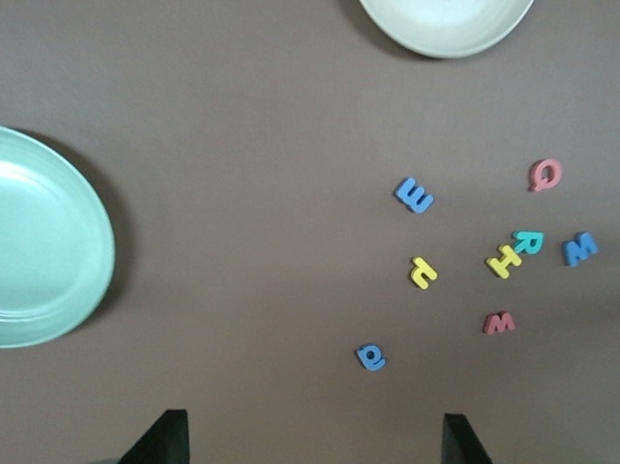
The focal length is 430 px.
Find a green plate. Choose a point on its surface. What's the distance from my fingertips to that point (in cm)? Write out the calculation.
Where the fingertips would meet: at (316, 434), depth ≈ 16.4 cm
Green plate: at (49, 247), depth ≈ 39.9 cm
Ahead = object depth - fingertip depth = 39.9 - 16.4 = 23.5 cm
Right of the fingertips ≈ -26.4 cm
Down from the fingertips ≈ -8.5 cm
Total distance = √(ahead² + right² + down²) = √(23.5² + (-26.4)² + (-8.5)²) = 36.4 cm
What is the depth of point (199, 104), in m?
0.397
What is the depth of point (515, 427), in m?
0.575
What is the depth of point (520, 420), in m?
0.573
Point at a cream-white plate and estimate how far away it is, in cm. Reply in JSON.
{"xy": [438, 28], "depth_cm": 41.7}
